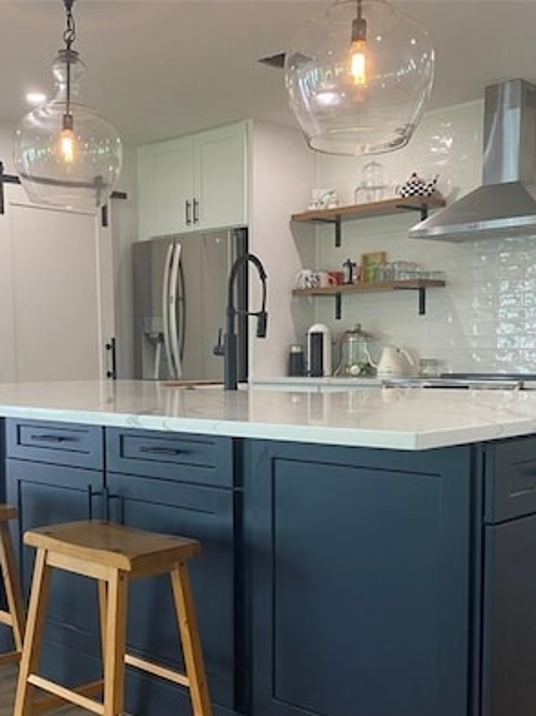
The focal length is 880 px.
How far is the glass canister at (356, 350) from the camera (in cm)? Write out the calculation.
Endpoints: (356, 324), (356, 377)
Real span ≈ 33.5 cm
Span in pixels = 377 − 324 = 53 px
Depth = focal length × real span / span in pixels = 880 × 33.5 / 53 = 556.2 cm
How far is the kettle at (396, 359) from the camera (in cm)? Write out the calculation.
Endpoints: (376, 365), (416, 365)
Real span ≈ 23.0 cm
Span in pixels = 416 − 376 = 40 px
Depth = focal length × real span / span in pixels = 880 × 23.0 / 40 = 506.0 cm
